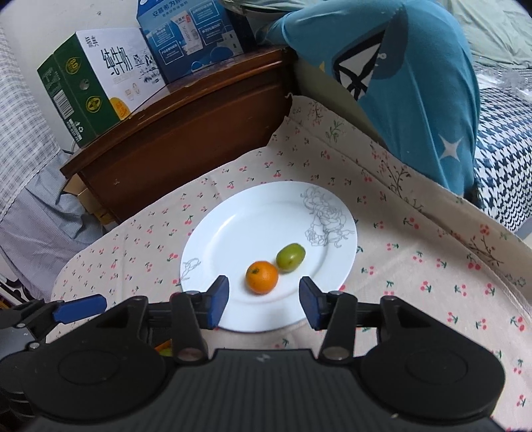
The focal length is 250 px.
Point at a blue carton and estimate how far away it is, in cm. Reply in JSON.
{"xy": [190, 37], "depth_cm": 45.3}
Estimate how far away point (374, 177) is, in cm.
25.5
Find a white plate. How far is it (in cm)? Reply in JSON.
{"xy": [252, 229], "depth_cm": 30.6}
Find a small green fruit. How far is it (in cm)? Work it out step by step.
Location: (290, 257)
Endpoints: (278, 268), (302, 246)
Apparent size = √((302 - 278)² + (268 - 246)²) = 33 px
Real size ≈ 3.2 cm
Distance from the camera = focal length × real size / apparent size = 250 × 3.2 / 33 = 24.2 cm
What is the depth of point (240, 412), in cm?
3.8
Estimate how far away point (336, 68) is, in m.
0.228
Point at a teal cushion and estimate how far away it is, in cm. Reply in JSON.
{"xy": [415, 82], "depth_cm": 13.2}
